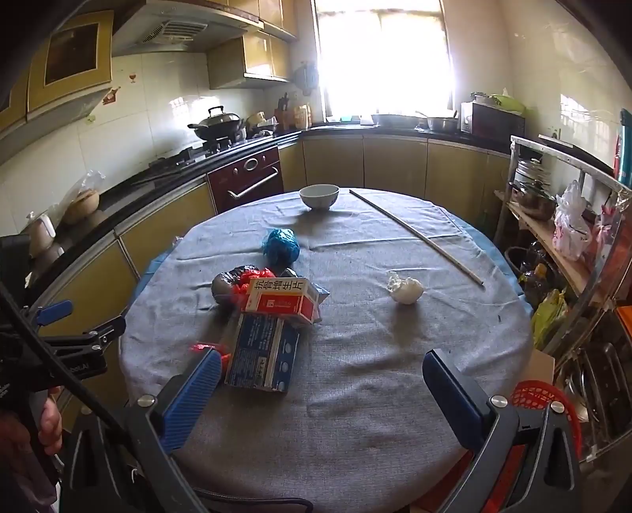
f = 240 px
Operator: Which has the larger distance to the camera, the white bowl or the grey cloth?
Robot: The white bowl
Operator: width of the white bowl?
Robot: 10 centimetres
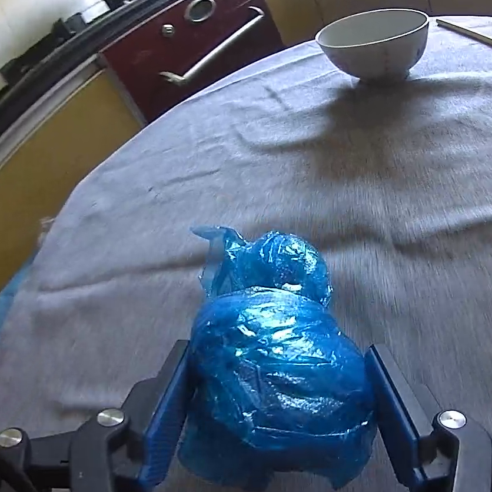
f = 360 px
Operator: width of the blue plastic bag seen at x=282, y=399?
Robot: 5 centimetres
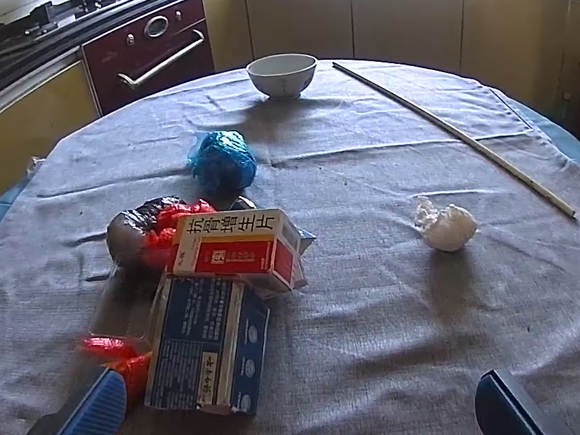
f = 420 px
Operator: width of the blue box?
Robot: 8 centimetres
